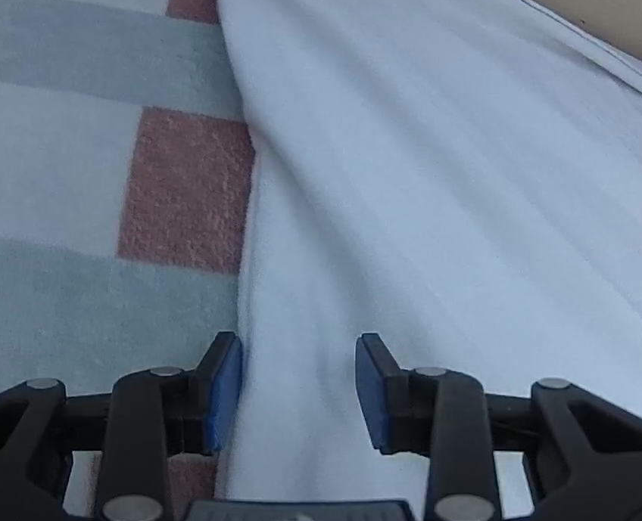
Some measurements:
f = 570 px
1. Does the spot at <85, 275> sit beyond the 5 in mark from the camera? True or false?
True
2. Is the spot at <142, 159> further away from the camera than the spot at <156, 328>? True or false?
True
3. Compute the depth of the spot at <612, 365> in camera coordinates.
8.2 in
